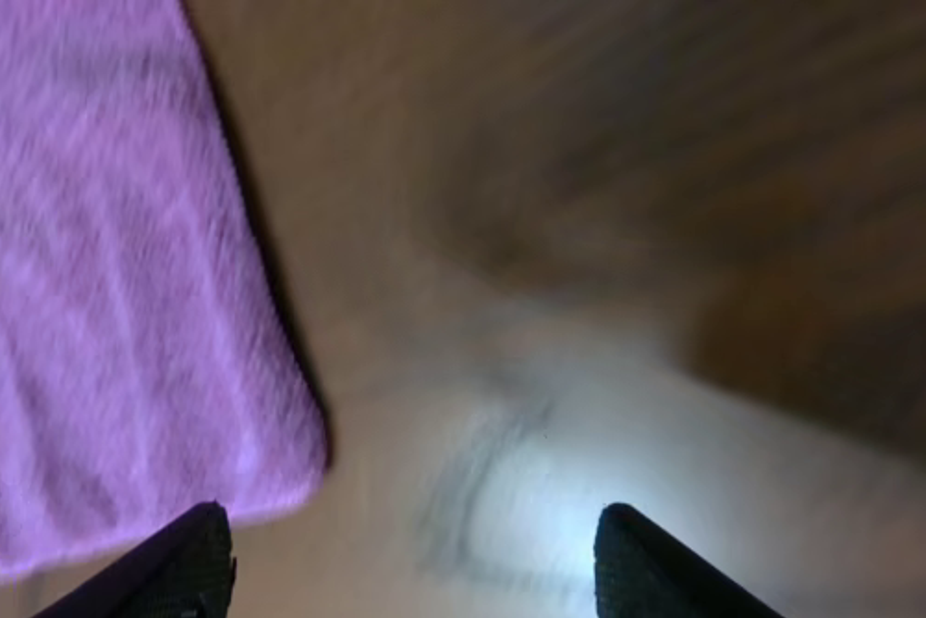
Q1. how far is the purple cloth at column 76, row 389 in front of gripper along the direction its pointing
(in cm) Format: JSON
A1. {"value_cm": 11.1}

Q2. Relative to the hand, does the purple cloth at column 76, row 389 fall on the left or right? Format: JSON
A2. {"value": "left"}

